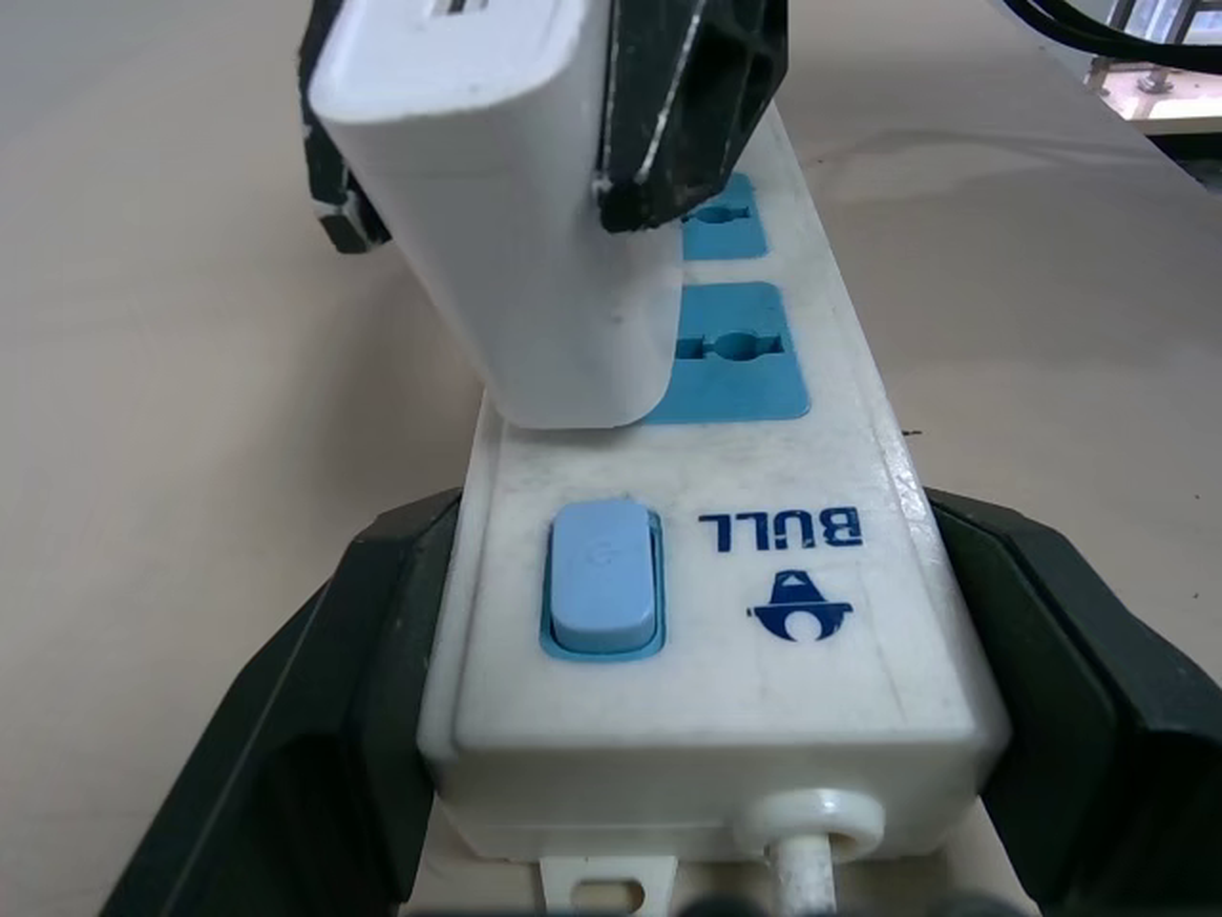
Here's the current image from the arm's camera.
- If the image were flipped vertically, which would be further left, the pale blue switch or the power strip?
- the pale blue switch
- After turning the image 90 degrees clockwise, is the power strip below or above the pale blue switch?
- below
